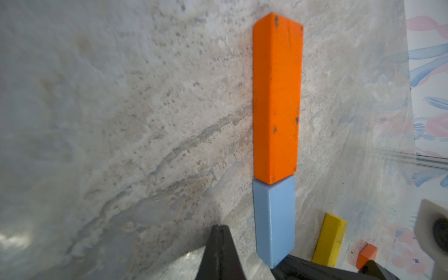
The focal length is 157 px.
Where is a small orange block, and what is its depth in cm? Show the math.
Location: (367, 253)
Edge pixels: (356, 267), (376, 247)
Span in pixels = sqrt((376 - 356)^2 + (267 - 247)^2) = 28 px
Physical span: about 5.9 cm
Depth = focal length * physical span / span in pixels = 157 * 5.9 / 28 = 33.1 cm
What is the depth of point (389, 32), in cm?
21.7
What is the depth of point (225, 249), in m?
0.072
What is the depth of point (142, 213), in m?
0.072
